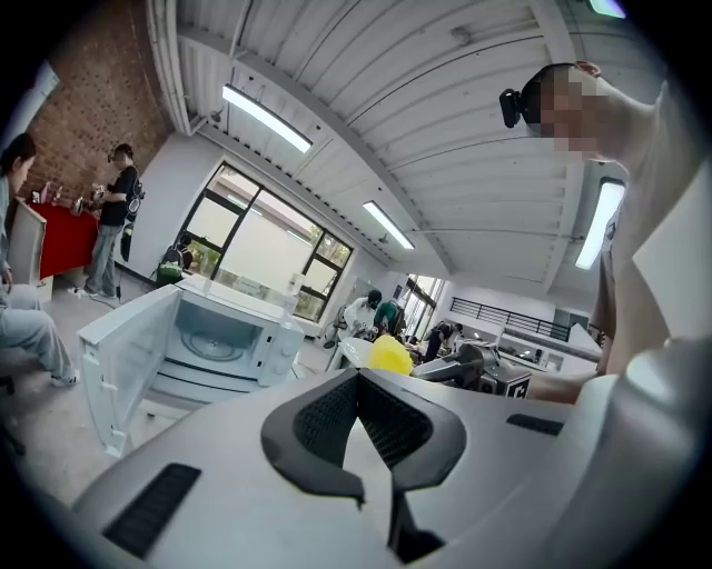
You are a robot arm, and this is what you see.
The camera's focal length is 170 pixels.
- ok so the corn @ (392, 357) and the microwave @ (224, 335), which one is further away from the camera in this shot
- The microwave.
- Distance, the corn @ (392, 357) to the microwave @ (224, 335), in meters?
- 0.73m.
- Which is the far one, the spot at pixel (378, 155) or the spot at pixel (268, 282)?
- The spot at pixel (268, 282).
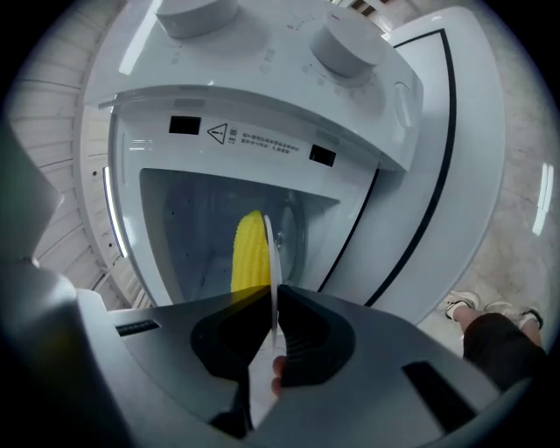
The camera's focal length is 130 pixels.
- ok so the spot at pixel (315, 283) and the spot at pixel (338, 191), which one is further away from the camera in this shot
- The spot at pixel (315, 283).
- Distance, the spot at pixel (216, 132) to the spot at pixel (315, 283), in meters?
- 0.22m.
